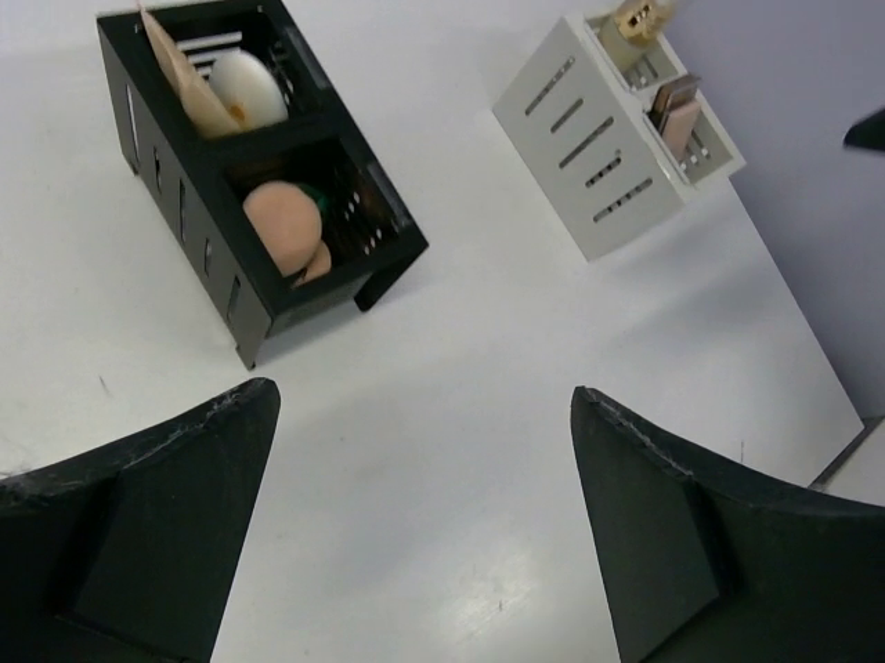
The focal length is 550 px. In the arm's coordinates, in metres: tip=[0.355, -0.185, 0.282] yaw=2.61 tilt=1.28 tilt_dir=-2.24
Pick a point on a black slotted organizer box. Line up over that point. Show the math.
Black slotted organizer box: pixel (173, 207)
Spot straight below the gripper: (278, 483)
Gap right in the image ≈ -0.092 m
Gap up in the image ≈ 0.159 m
Image right, in the arm's axes = (cos(yaw), sin(yaw)) = (cos(2.61), sin(2.61)) = (-0.862, 0.507)
Image up, in the arm's axes = (-sin(yaw), cos(yaw)) = (-0.507, -0.862)
Move = gap right * image right + gap up * image up = -0.092 * (-0.862, 0.507) + 0.159 * (-0.507, -0.862) = (-0.001, -0.184) m
Target = tip + move = (0.355, -0.185) + (-0.001, -0.184) = (0.354, -0.369) m
Length of the move = sqrt((-0.001)^2 + (-0.184)^2) = 0.184 m
Lined up before the move (within 0.02 m)? 0.184 >= 0.02, so no
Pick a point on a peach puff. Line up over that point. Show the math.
Peach puff: pixel (284, 228)
Spot straight below the gripper: (278, 483)
Gap right in the image ≈ -0.027 m
Gap up in the image ≈ 0.140 m
Image right, in the arm's axes = (cos(yaw), sin(yaw)) = (cos(2.61), sin(2.61)) = (-0.862, 0.507)
Image up, in the arm's axes = (-sin(yaw), cos(yaw)) = (-0.507, -0.862)
Move = gap right * image right + gap up * image up = -0.027 * (-0.862, 0.507) + 0.140 * (-0.507, -0.862) = (-0.048, -0.134) m
Target = tip + move = (0.355, -0.185) + (-0.048, -0.134) = (0.307, -0.319) m
Length of the move = sqrt((-0.048)^2 + (-0.134)^2) = 0.142 m
Lined up before the move (within 0.02 m)? 0.142 >= 0.02, so no
